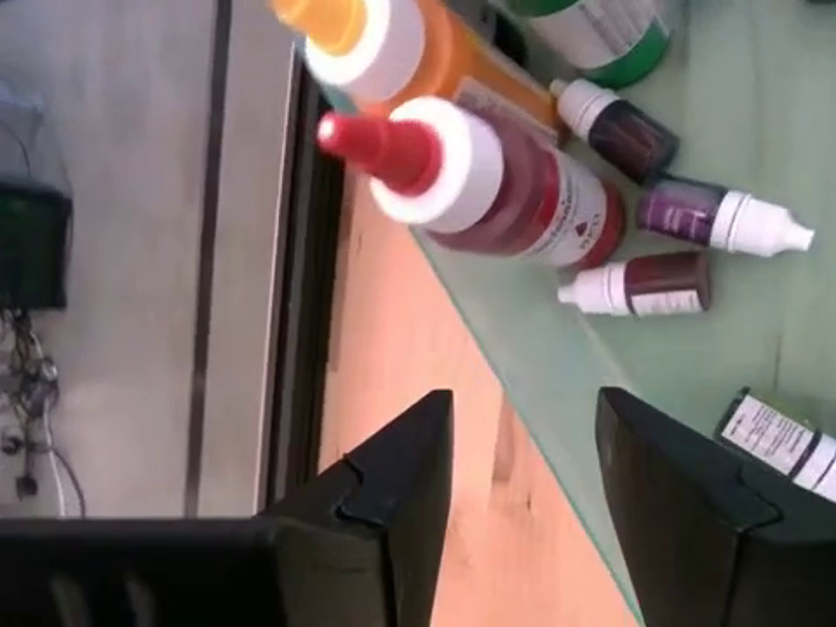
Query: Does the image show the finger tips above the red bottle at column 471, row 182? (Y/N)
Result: N.
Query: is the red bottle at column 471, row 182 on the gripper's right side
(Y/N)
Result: N.
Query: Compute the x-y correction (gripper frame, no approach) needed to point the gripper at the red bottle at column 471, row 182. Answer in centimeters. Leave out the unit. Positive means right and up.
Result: [-1.2, 4.2]
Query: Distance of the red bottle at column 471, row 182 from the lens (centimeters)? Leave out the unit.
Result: 11.7
